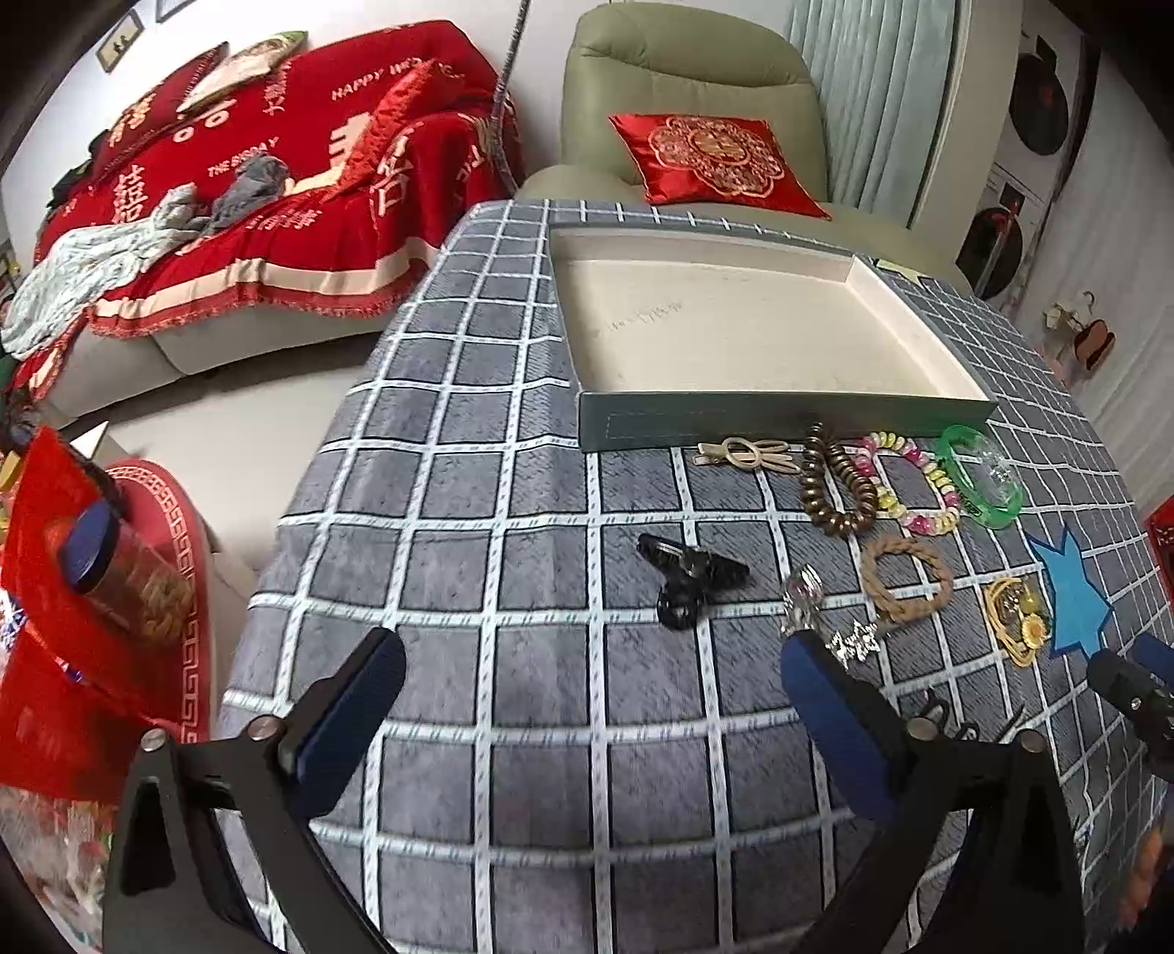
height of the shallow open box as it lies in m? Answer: 0.034 metres
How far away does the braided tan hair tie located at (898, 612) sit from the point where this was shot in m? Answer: 0.156 metres
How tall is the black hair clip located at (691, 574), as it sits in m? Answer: 0.016 metres
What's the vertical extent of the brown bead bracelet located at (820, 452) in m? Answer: 0.019 metres
